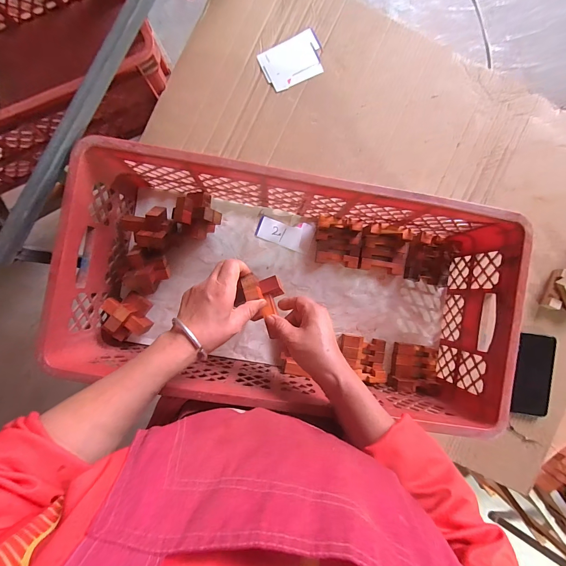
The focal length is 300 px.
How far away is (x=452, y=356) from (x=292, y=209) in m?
0.40

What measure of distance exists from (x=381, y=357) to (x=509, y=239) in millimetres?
281

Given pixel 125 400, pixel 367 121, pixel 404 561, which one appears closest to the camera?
pixel 404 561

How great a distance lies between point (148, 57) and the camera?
484mm

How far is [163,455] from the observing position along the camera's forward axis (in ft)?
0.74

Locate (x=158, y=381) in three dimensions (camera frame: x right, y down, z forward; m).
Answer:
(-0.145, 0.116, 0.350)

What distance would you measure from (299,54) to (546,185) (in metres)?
0.56

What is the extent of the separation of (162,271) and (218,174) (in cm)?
20.5

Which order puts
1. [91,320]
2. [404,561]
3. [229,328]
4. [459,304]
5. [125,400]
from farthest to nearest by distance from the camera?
[459,304], [91,320], [229,328], [125,400], [404,561]

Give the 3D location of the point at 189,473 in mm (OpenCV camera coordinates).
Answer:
(-67, 135, 213)

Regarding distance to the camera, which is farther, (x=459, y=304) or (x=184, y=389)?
(x=459, y=304)

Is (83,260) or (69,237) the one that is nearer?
(69,237)

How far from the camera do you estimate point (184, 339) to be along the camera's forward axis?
1.221 feet

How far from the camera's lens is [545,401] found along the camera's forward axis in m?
0.59

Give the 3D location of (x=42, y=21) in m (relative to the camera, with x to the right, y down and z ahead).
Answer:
(-0.521, -0.566, 0.650)

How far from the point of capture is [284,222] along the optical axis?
0.58 meters

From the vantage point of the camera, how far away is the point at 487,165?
0.61 meters

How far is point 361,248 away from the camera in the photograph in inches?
22.49

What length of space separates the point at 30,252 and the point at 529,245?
699 mm

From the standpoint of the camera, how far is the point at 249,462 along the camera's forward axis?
0.22 metres

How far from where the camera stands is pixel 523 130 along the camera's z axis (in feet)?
2.00

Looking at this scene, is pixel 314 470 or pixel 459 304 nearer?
pixel 314 470

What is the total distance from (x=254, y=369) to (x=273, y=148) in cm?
43.1
